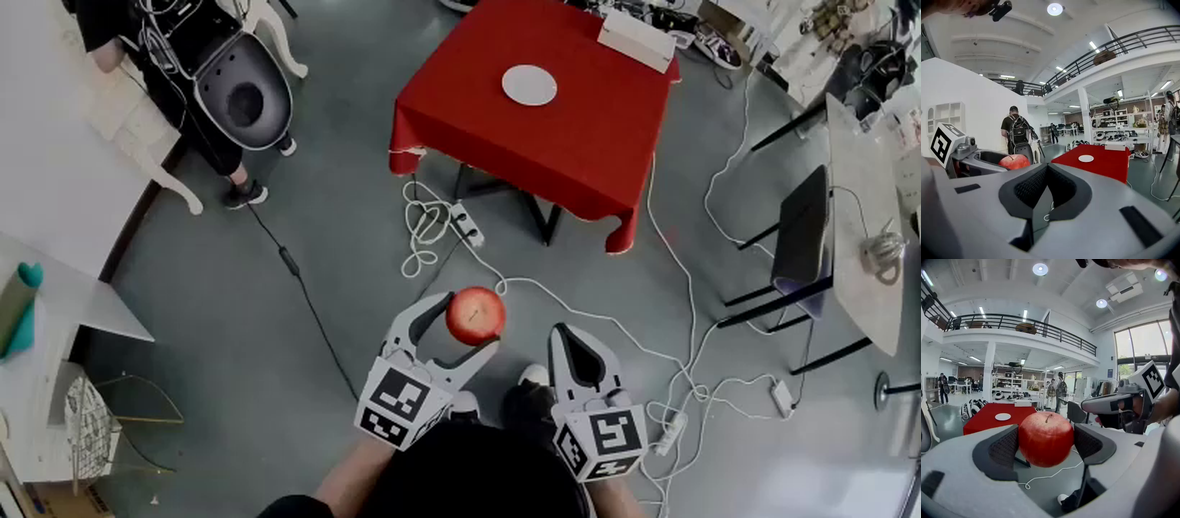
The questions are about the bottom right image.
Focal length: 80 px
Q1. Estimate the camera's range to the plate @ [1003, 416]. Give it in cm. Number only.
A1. 68

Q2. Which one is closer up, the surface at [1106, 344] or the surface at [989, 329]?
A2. surface at [989, 329]

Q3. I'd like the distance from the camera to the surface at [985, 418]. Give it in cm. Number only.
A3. 56

